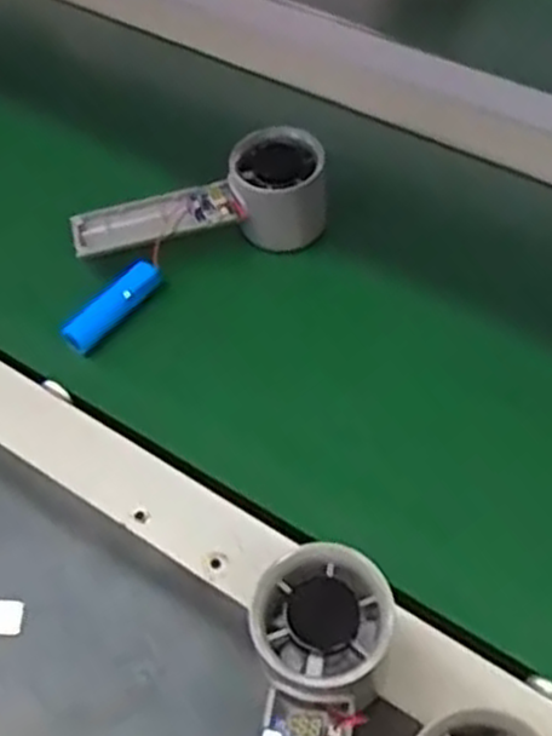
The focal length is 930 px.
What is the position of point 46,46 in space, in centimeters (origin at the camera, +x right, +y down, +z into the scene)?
(-22.5, -31.5, 88.6)

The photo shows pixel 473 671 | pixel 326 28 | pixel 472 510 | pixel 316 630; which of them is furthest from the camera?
pixel 326 28

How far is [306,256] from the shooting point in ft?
1.871

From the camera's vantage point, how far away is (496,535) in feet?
1.720

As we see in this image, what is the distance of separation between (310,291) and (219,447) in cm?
10.9

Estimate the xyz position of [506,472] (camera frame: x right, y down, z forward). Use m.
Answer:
(0.129, 0.058, 0.528)

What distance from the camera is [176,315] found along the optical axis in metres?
0.550

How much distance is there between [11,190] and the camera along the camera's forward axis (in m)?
0.788

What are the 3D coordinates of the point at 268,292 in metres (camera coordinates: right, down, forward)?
(-0.005, -0.046, 0.558)

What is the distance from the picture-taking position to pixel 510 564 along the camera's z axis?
0.519m

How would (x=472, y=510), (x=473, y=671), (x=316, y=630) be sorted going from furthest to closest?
(x=472, y=510)
(x=473, y=671)
(x=316, y=630)

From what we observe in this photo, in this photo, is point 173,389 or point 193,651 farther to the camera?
point 173,389

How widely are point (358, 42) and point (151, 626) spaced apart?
19.34 inches

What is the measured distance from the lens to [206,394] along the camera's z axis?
537 mm

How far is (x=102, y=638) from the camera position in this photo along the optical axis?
1.423ft

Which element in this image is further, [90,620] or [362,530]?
[362,530]

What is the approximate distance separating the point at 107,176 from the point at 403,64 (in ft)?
0.950

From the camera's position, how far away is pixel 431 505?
0.531 m

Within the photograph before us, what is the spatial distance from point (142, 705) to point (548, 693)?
17.9 cm

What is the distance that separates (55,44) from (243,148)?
1.389 ft

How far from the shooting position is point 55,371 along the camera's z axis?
0.531 metres

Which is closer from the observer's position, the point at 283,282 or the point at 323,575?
the point at 323,575

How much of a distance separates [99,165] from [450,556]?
47.2 centimetres
